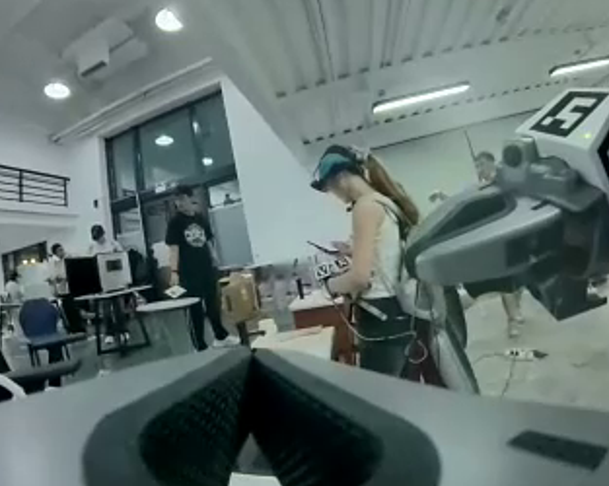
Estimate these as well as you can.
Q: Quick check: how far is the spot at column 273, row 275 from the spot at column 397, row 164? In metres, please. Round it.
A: Best guess: 2.74 metres.
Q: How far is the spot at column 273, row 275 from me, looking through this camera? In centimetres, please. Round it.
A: The camera is 469 centimetres from the spot at column 273, row 275.
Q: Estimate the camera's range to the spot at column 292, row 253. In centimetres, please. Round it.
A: 485 centimetres, roughly.
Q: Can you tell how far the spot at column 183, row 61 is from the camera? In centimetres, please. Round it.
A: 450 centimetres from the camera.
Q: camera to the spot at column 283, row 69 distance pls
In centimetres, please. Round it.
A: Looks like 249 centimetres.
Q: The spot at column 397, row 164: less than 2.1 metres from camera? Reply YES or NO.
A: NO
